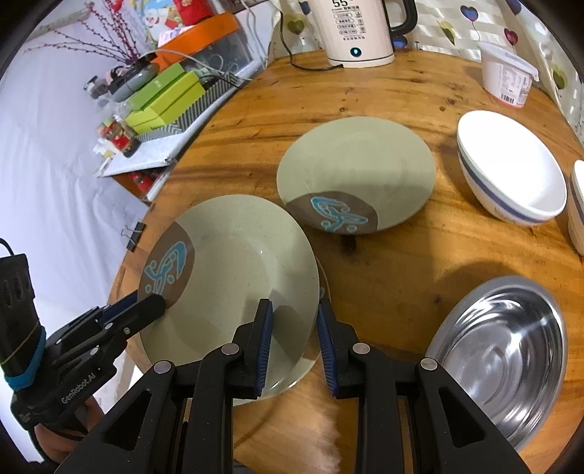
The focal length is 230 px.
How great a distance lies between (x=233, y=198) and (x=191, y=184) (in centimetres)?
17.9

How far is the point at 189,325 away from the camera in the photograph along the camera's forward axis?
5.67 inches

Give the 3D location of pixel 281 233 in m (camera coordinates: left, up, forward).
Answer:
(0.007, 0.009, 0.141)

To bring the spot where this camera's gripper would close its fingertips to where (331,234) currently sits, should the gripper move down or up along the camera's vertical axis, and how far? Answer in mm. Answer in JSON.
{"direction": "up", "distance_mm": 47}

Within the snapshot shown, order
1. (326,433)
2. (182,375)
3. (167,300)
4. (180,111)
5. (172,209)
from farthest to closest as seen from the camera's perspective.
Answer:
(180,111)
(172,209)
(167,300)
(326,433)
(182,375)

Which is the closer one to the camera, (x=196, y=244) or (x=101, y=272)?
(x=196, y=244)

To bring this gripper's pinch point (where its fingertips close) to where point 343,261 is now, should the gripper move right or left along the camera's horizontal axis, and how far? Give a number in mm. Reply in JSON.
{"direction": "right", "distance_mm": 40}

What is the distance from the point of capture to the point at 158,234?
0.280 meters

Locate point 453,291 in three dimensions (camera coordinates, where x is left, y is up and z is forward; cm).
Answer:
(-12.0, -3.3, 13.3)

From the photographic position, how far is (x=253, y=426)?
5.43 inches

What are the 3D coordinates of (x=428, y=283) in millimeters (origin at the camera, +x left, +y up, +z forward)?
(-101, -27, 143)

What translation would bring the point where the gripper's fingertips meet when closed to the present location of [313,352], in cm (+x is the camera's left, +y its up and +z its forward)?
(-1.3, -3.2, 0.6)

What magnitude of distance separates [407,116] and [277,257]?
24.2 centimetres

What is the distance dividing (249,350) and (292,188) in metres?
0.157

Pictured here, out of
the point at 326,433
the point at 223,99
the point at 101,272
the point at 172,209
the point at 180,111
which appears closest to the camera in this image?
the point at 326,433

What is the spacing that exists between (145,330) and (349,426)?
6.74 inches

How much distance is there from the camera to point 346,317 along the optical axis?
15.6 centimetres

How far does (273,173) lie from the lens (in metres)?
0.244

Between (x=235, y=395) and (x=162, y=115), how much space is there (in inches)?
22.07

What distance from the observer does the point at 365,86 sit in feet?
0.890

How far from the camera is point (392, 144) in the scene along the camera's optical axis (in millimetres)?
189

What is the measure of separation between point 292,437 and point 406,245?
0.176m

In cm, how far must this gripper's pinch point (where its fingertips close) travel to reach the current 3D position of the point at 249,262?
4.4

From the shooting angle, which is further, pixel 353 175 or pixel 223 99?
pixel 223 99

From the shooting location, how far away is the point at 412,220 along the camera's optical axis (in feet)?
0.548

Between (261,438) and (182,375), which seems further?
(261,438)

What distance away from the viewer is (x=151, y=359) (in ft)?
0.427
